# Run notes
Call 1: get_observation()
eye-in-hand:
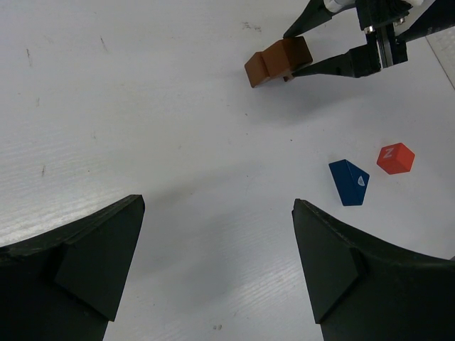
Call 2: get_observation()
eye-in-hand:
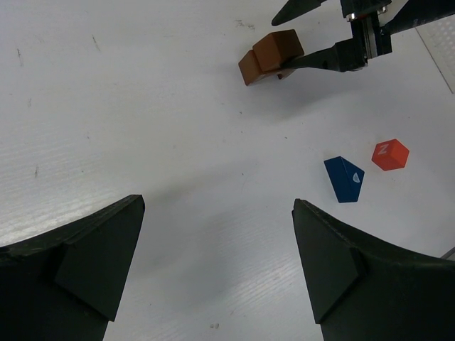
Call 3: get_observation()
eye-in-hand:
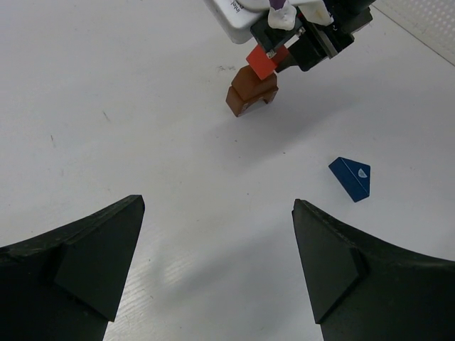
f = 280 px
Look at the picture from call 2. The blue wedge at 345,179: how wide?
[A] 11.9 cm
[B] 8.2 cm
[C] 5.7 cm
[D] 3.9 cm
[D] 3.9 cm
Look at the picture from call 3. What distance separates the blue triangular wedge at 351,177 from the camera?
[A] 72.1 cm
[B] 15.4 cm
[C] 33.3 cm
[C] 33.3 cm
